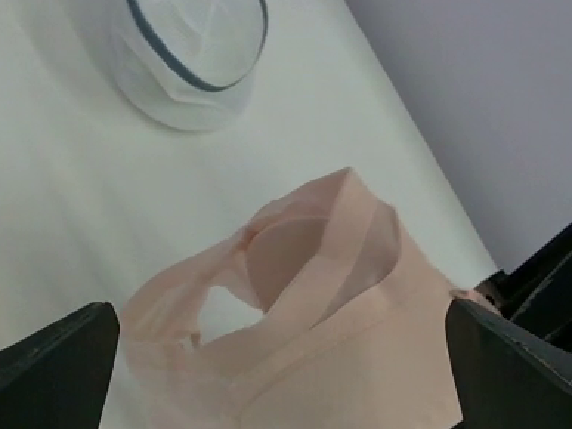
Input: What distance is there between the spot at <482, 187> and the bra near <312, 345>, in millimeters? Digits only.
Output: 751
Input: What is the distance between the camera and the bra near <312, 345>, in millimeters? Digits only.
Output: 212
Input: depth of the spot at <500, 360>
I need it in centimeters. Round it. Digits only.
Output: 11
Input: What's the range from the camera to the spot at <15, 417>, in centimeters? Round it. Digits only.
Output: 9
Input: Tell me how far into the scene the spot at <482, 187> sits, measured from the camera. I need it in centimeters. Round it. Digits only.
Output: 90
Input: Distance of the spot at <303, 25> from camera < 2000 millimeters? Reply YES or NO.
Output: YES
